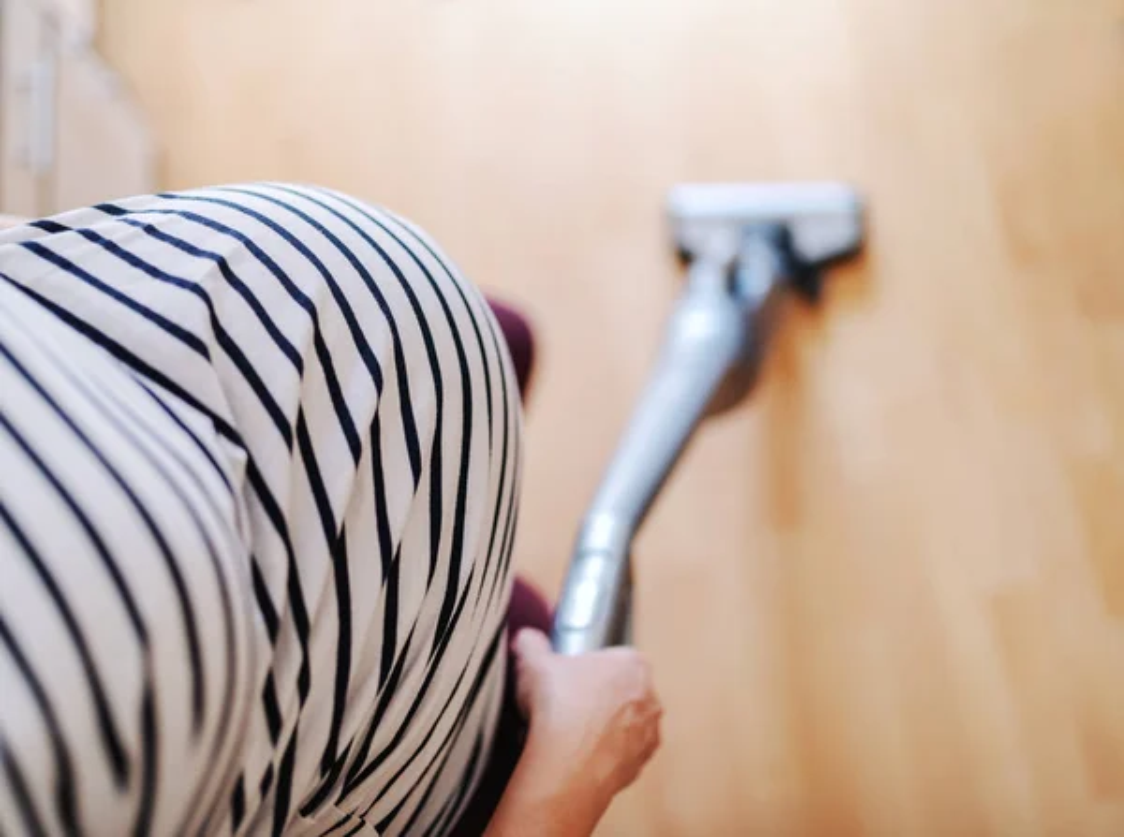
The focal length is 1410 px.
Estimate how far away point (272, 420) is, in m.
0.897
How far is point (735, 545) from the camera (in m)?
1.655
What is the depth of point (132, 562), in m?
0.805
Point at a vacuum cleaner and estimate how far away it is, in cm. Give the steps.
Position in the image: (699, 366)
Endpoints: (561, 650), (793, 186)
Span in pixels = sqrt((793 - 561)^2 + (650 - 186)^2) = 519 px
True span: about 59.6 cm
Distance from the camera = focal length * true span / span in pixels = 1410 * 59.6 / 519 = 161.9 cm
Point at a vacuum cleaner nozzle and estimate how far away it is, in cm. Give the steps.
Position in the image: (774, 206)
Endpoints: (669, 210), (862, 223)
Span in pixels = sqrt((862 - 669)^2 + (223 - 210)^2) = 193 px
True span: about 25.0 cm
Distance from the camera = focal length * true span / span in pixels = 1410 * 25.0 / 193 = 182.6 cm
